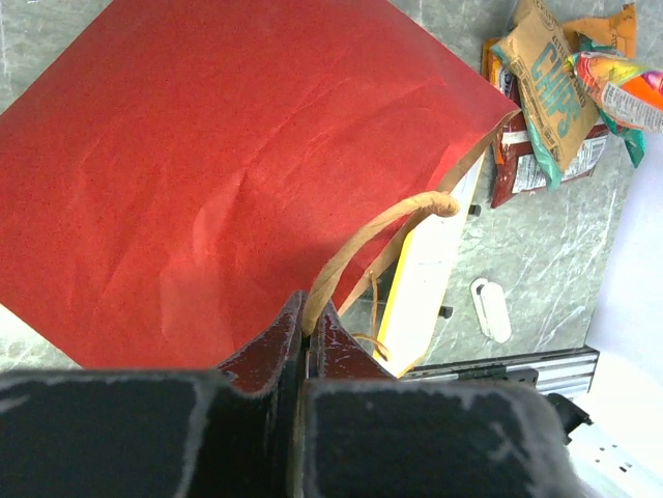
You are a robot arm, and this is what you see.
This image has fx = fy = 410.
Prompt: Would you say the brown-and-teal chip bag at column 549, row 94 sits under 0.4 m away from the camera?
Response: No

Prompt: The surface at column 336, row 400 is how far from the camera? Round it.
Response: Approx. 0.03 m

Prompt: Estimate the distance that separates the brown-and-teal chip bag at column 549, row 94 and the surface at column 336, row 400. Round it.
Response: Approx. 0.56 m

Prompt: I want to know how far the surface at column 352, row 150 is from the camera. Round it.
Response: Approx. 0.20 m

